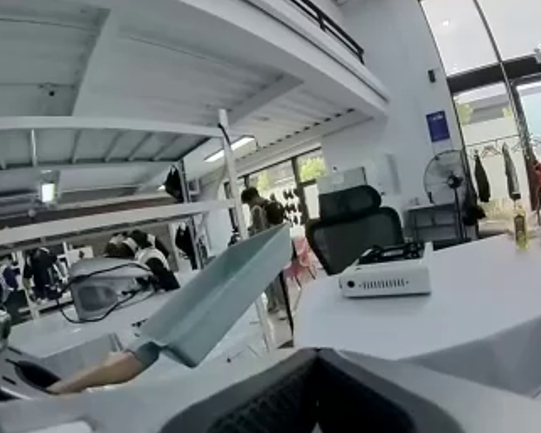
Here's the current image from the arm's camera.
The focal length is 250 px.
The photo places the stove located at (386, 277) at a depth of 0.62 m.
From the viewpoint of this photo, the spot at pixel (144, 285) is 1.25 m away.
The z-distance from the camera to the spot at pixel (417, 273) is 0.57 m.
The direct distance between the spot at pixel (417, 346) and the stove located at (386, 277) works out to 0.26 m.
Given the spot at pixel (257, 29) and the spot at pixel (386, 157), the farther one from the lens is the spot at pixel (386, 157).
